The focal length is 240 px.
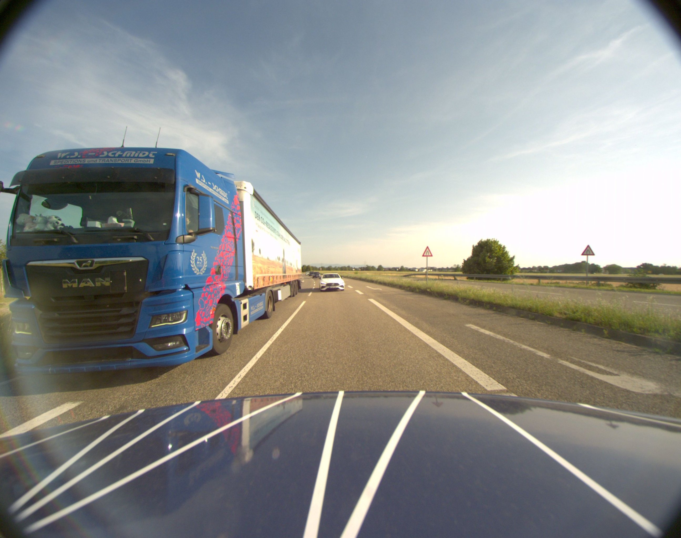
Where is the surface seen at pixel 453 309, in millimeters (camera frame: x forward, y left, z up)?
(9536, -4431, -1514)

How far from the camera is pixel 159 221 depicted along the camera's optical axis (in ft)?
17.3

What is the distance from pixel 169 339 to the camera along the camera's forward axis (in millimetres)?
3366

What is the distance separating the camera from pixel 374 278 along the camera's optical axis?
30686 mm

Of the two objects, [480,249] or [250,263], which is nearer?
[250,263]

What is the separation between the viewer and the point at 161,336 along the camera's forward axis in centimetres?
334

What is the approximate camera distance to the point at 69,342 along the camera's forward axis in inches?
129

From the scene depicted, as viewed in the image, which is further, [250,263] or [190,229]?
[250,263]

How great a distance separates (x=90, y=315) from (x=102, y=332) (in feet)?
0.90

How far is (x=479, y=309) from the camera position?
909cm

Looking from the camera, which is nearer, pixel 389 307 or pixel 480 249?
pixel 389 307

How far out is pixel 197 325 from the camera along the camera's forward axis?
3.83m

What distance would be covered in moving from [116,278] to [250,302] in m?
3.55

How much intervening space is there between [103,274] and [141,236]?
2.14ft

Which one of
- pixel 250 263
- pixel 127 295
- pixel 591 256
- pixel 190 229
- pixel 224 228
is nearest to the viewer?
pixel 127 295

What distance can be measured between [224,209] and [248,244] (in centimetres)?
123

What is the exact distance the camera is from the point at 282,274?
1079 cm

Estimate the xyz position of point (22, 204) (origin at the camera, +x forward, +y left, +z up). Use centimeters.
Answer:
(342, 456, 96)

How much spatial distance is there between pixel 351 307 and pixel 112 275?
28.6 ft

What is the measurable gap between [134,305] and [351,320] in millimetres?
5997

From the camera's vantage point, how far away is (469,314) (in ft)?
28.2

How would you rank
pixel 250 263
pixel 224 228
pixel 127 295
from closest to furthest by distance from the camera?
pixel 127 295
pixel 224 228
pixel 250 263

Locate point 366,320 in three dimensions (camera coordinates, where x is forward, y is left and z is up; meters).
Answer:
(8.14, -0.82, -1.64)
